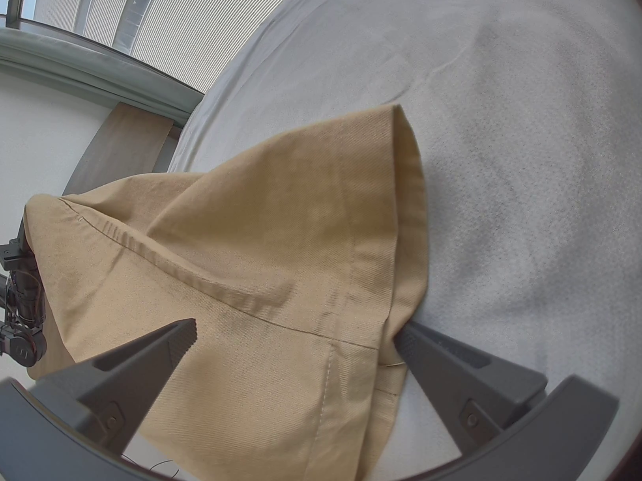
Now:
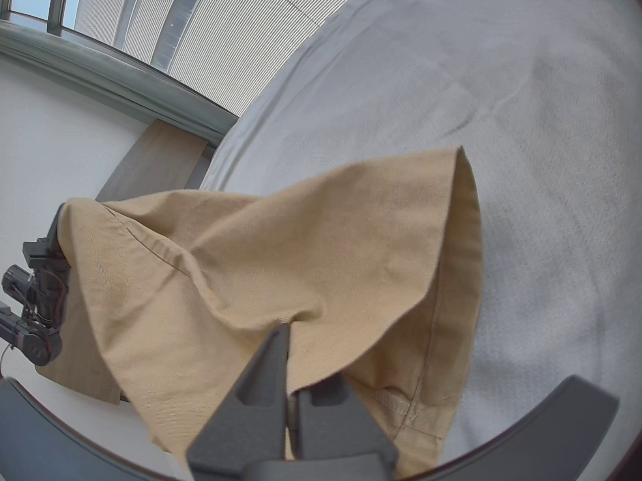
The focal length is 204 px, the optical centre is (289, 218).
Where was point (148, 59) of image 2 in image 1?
[110, 41]
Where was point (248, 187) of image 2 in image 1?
[210, 165]
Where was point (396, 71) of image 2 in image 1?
[345, 44]
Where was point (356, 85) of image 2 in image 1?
[308, 59]
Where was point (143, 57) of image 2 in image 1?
[104, 39]
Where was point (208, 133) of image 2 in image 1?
[173, 113]
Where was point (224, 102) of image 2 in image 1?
[189, 79]
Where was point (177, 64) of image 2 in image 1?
[140, 43]
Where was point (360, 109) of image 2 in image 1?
[308, 83]
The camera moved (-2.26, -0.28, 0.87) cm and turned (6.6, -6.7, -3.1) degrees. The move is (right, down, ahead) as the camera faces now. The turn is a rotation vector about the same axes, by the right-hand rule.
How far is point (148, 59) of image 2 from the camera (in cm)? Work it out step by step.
Match in image 1: (110, 41)
Lens distortion: too large to triangulate
Estimated depth ≈ 90.3 cm
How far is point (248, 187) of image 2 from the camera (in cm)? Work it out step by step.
Match in image 1: (210, 165)
Lens distortion: small
With the camera's turn undone = (210, 165) rotated by (-6.6, 6.7, 3.1) degrees = (240, 188)
Parallax in x = 240 - 248 = -8 px, too small to triangulate
Estimated depth ≈ 37.5 cm
